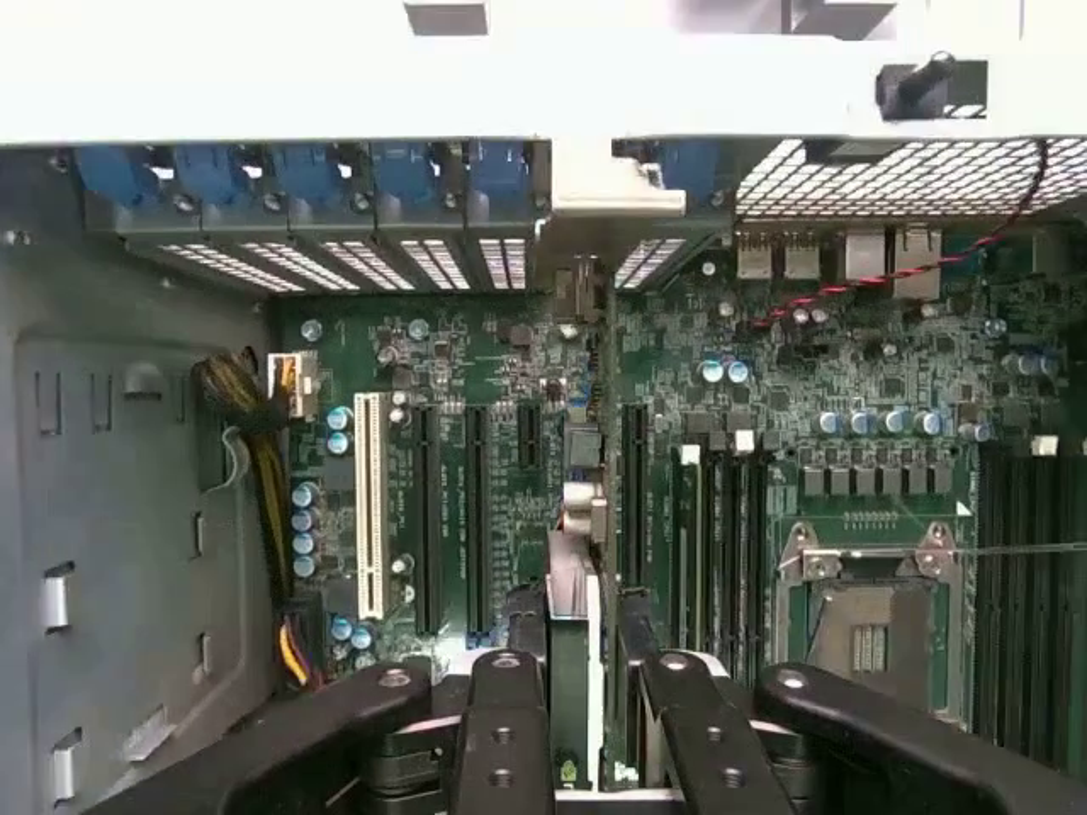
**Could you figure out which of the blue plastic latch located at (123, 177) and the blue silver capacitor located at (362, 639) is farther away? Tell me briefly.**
It's the blue silver capacitor.

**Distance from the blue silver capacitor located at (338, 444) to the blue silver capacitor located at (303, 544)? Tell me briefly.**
approx 41 millimetres

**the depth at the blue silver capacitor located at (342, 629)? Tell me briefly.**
About 259 millimetres from the camera.

